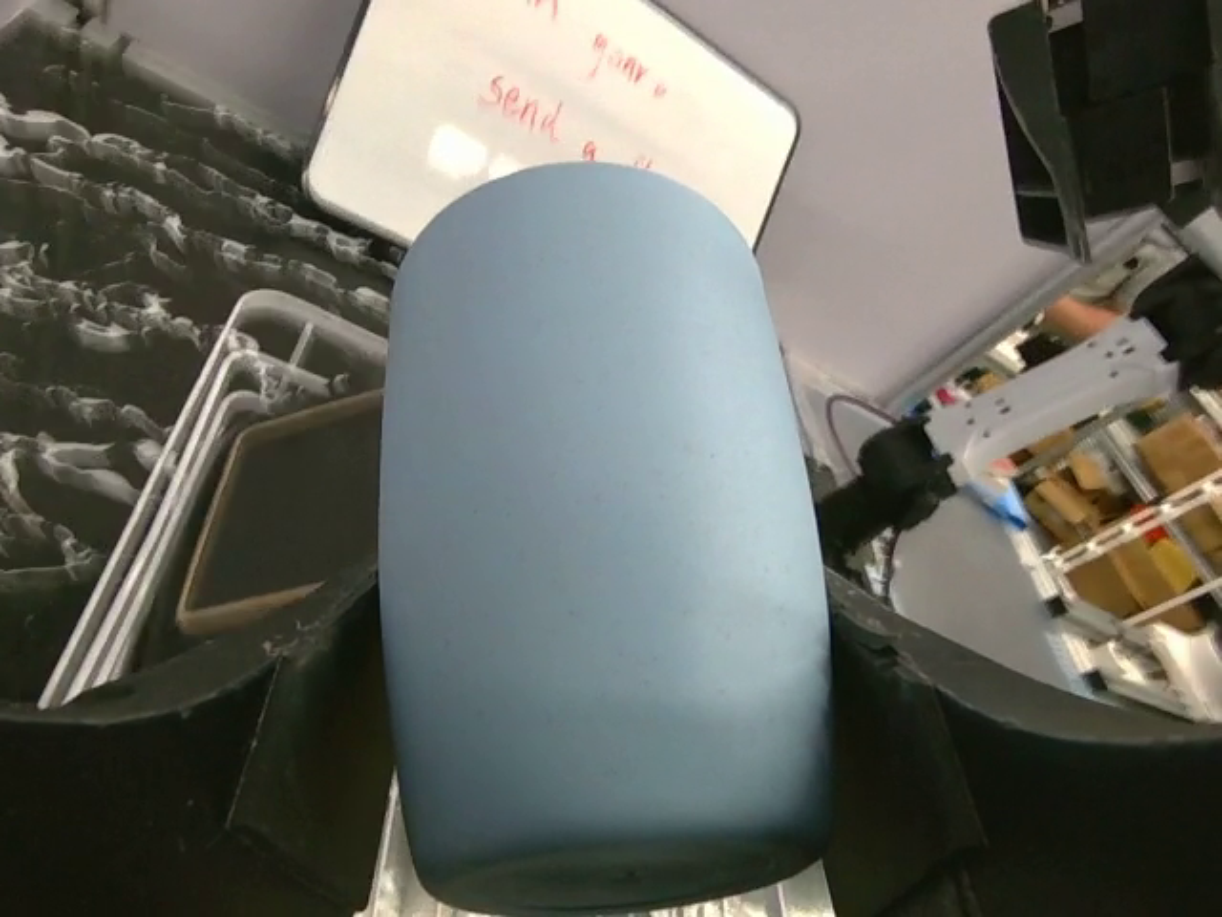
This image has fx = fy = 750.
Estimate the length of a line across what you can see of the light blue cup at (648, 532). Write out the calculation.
Actual span ≈ 6.0 cm
Edge pixels: (381, 562), (812, 514)
Apparent span = √((812 - 381)² + (562 - 514)²) = 434 px
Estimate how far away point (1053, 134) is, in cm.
30.6
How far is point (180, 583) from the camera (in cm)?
37.2
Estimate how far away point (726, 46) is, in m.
0.708
